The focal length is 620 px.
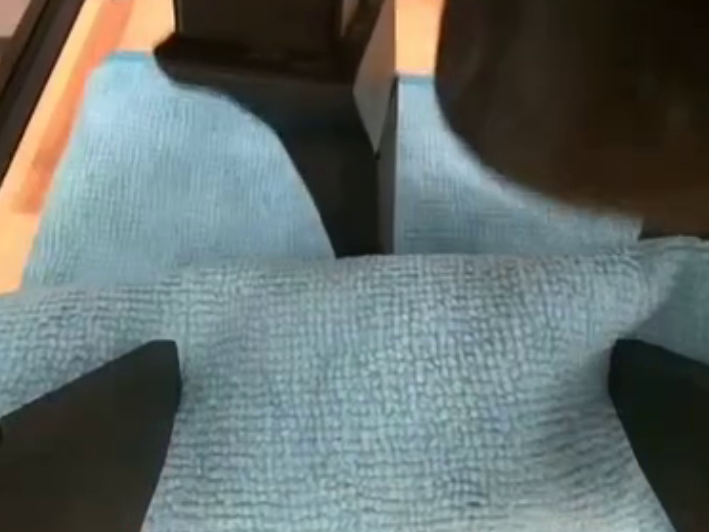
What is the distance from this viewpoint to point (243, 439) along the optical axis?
108 mm

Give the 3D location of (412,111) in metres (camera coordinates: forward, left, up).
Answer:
(0.180, -0.017, 0.045)

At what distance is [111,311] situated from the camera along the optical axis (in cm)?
10.9

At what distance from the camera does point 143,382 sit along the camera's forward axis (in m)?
0.09

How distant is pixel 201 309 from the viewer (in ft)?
0.37

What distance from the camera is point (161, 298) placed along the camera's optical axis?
0.370 ft

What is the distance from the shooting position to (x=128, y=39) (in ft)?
0.67

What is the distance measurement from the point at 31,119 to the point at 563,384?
17.2cm

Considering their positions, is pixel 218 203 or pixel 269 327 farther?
pixel 218 203

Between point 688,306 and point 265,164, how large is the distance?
4.27 inches

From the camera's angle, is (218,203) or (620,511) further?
(218,203)

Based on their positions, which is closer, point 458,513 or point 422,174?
point 458,513

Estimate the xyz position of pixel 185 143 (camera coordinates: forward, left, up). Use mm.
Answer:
(170, 46, 33)

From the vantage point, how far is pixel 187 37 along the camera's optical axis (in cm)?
9.2

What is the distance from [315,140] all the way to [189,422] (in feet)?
0.18

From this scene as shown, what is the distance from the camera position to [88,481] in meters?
0.07

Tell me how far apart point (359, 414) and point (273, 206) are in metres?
0.07
